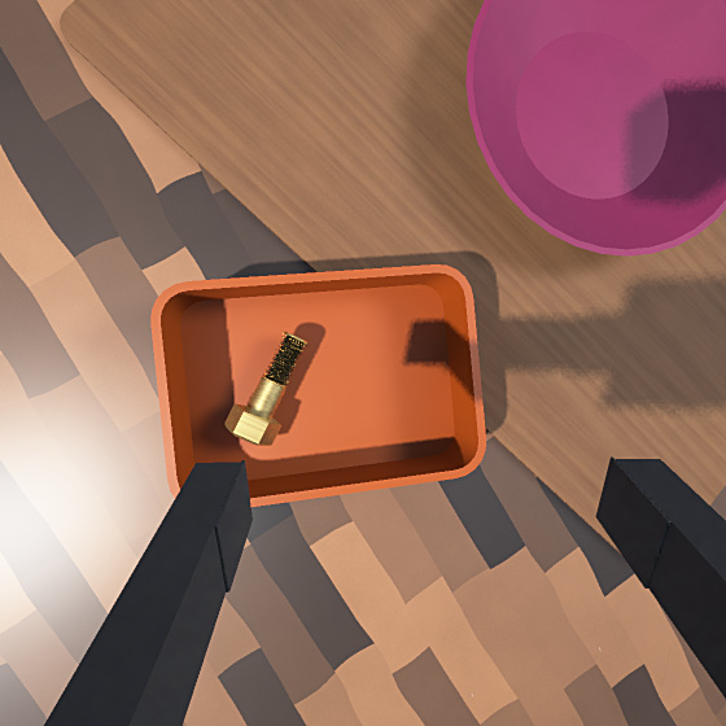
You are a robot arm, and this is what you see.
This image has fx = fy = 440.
### Give me the range from the camera to the tray at pixel [346, 386]. Roughly is fine.
8 inches

### Camera distance of the spot at [200, 5]? Roughly is fine.
8 inches

### Work out how far the plate at pixel [604, 116] is from the camera's viewpoint. Roughly is fine.
9 inches

### The spot at [236, 331]: less than 4.5 inches from camera? Yes or no?
No

### Please report the distance between the lens and the bolt at pixel [266, 397]. Roughly is fine.
7 inches

### distance camera the spot at [491, 721]
Roughly is fine.
9 inches

### Which one is more in the foreground, the spot at [718, 401] or the spot at [270, 237]?
The spot at [270, 237]

### Work out how far the tray at pixel [346, 386] is from the spot at [236, 331]. Roughly is fine.
2 inches

